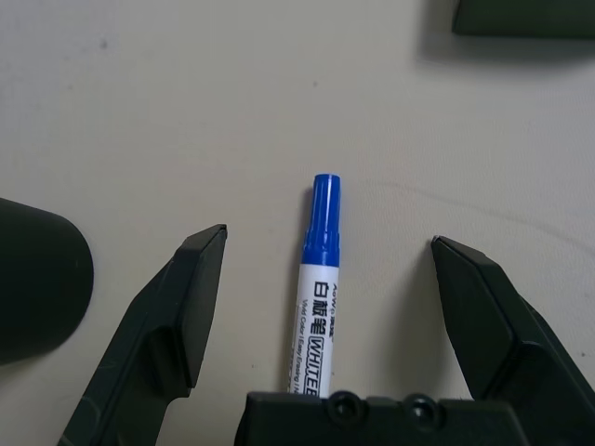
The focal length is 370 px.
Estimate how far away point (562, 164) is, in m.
0.126
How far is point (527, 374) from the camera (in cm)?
7.7
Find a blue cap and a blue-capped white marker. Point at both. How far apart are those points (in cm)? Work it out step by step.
Blue cap: pixel (321, 242), depth ≈ 12.9 cm
Blue-capped white marker: pixel (310, 366), depth ≈ 12.1 cm
Offset across the image ≈ 4.1 cm
Depth offset = 12.9 - 12.1 = 0.8 cm
Straight-line distance = sqrt(offset across the image^2 + depth offset^2) = sqrt(4.1^2 + 0.8^2) = 4.2 cm
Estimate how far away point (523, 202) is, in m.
0.127
